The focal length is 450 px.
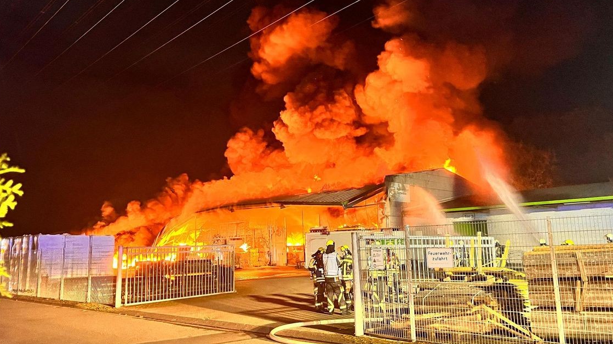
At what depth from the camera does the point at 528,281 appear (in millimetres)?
7466

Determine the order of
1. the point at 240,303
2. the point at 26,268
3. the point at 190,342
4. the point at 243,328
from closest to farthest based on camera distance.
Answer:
the point at 190,342, the point at 243,328, the point at 240,303, the point at 26,268

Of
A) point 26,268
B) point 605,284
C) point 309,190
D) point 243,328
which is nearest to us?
point 605,284

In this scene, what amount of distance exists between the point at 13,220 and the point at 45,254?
33.4 meters

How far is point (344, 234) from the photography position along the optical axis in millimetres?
22542

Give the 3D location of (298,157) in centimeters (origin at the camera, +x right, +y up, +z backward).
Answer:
(-71, 132, -4207)

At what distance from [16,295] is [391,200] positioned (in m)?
17.2

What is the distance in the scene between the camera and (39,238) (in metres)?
17.5

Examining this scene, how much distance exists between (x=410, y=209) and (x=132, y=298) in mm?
15040

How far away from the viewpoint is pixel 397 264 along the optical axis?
30.5 ft

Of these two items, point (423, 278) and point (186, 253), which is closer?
point (423, 278)

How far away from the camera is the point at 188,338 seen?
8683mm

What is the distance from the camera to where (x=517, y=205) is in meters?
20.1

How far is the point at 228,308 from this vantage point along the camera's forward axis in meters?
12.9

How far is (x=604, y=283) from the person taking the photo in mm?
7025

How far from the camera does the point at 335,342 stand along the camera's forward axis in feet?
26.4

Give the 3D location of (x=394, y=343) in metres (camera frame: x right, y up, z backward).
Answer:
(1.52, -2.95, -7.77)

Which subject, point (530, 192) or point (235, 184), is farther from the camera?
point (235, 184)

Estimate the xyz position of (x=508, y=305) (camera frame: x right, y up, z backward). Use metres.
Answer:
(3.88, -2.58, -8.67)

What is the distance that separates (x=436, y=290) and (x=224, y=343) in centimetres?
408

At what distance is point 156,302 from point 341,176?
2505 cm

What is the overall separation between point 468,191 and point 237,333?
2187 centimetres

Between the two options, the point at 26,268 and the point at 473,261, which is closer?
the point at 473,261
